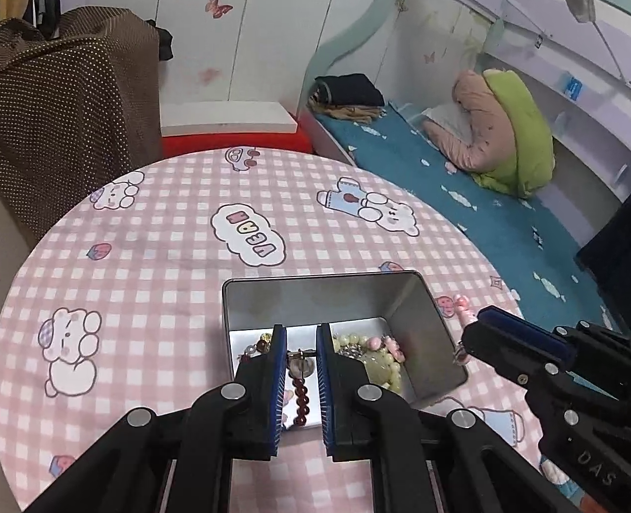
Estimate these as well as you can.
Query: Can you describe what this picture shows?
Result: A black gripper reaches into a metal container holding beaded jewellery on a round table with a pink checked cloth, with a bed in the background.
Query: Say the depth of the blue sheet seen at 476,202. Tell me briefly.
Result: Looks like 113.9 centimeters.
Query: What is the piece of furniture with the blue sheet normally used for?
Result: Sleeping or resting
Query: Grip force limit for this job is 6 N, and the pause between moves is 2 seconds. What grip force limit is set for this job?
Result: 6 N
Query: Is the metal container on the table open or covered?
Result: It is open, with no lid on top.
